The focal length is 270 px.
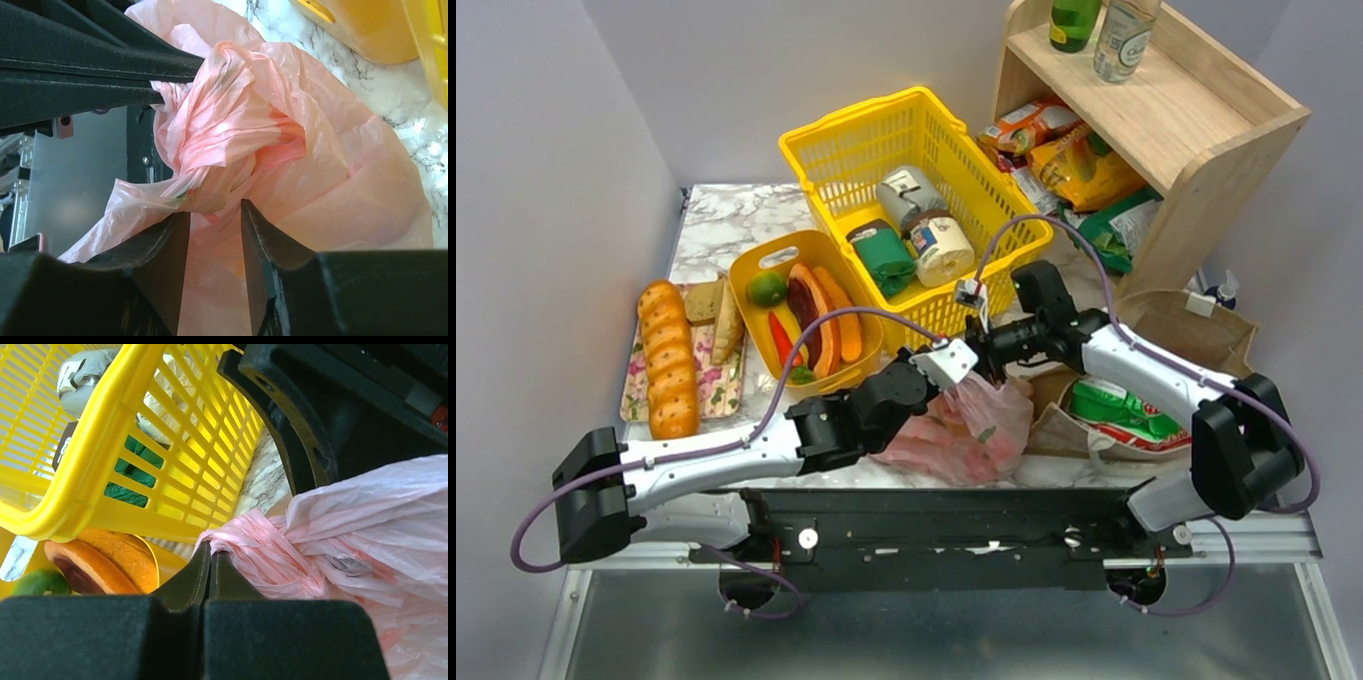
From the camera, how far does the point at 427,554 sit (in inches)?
4.36

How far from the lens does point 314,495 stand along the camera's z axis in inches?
4.62

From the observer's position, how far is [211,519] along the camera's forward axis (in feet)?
0.982

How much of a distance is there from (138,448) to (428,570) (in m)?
0.346

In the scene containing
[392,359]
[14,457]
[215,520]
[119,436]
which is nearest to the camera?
[392,359]

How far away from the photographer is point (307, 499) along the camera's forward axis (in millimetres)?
120

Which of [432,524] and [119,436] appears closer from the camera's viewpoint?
[432,524]

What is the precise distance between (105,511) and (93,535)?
265mm

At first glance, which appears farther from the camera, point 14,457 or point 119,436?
point 14,457

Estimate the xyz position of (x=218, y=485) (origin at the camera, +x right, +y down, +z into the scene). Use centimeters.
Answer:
(-0.8, -3.3, 29.9)

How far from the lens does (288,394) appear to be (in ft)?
0.266

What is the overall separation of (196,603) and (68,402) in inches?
20.14

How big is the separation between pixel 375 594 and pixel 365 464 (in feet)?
0.212

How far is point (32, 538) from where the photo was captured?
13.6cm

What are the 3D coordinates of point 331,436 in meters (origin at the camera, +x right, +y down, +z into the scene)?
(0.038, -0.028, 0.097)

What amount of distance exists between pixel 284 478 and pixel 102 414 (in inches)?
9.80

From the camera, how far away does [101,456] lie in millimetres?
142

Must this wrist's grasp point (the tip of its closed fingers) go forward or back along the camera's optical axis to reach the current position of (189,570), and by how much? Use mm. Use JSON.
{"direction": "back", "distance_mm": 46}

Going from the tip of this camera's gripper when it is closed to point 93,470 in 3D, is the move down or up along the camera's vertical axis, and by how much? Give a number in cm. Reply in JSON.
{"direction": "up", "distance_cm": 4.2}

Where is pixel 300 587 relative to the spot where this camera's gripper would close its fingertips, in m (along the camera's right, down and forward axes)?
(0.044, 0.018, -0.011)

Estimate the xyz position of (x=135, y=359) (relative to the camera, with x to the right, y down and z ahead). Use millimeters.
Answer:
(-46, -79, 138)

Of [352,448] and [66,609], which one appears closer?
[66,609]

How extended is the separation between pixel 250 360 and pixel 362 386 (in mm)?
34

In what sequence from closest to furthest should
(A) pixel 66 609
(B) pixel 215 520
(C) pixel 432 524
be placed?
(A) pixel 66 609 < (C) pixel 432 524 < (B) pixel 215 520

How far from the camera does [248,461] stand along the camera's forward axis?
35.5 cm

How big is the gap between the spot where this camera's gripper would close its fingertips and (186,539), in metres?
0.124

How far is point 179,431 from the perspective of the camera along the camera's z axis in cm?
21.1
